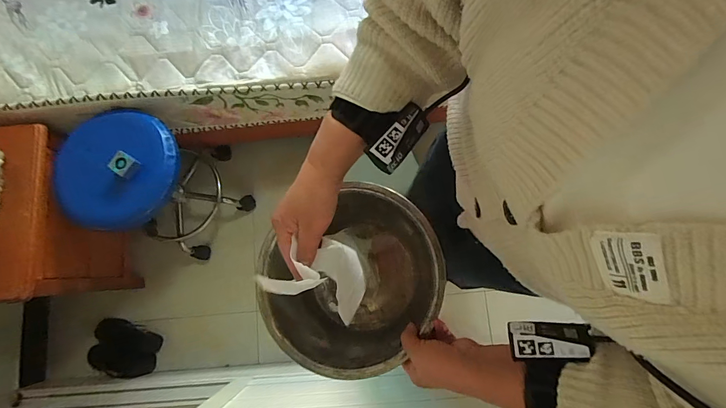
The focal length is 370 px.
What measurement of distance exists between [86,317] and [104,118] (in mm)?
769

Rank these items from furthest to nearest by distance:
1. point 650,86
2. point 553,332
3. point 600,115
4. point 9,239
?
point 9,239 → point 553,332 → point 600,115 → point 650,86

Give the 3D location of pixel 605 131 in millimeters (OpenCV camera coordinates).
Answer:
(129, -38, 197)

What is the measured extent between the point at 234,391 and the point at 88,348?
646mm

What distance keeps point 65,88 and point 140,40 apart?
22.5cm

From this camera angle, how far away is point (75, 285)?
101.6 cm

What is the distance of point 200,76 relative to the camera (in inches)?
38.01

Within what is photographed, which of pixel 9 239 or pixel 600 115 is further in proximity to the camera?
pixel 9 239

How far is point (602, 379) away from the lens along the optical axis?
0.31 meters

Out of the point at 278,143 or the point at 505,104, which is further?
the point at 278,143

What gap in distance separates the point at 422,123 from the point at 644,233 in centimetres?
21.7

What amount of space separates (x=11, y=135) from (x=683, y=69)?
127.3 cm

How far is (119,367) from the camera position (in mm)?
1273

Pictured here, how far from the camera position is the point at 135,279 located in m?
1.29

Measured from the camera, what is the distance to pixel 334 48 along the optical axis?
96.1cm

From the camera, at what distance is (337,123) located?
372 millimetres

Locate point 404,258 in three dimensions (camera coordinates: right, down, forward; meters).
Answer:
(0.065, 0.086, 0.587)

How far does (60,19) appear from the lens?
3.311 feet

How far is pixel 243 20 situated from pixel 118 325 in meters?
1.11

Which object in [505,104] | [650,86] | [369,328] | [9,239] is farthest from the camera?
[9,239]

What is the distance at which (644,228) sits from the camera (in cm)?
20.0

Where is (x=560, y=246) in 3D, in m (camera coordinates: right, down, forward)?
(0.125, 0.027, 0.234)

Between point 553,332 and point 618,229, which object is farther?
point 553,332
